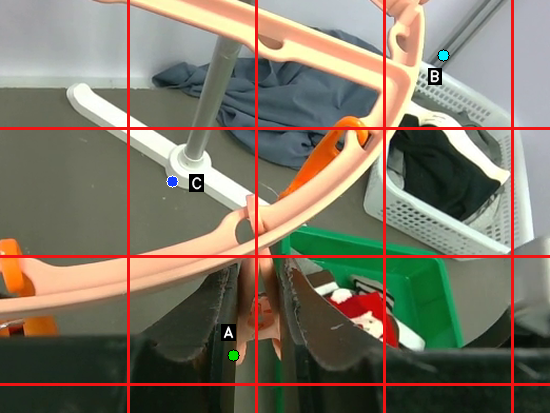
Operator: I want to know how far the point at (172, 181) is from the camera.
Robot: 54.9cm
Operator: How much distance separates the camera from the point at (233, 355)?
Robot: 9.8cm
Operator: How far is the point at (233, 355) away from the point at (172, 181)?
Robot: 47.4cm
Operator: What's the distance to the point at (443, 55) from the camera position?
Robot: 87.1cm
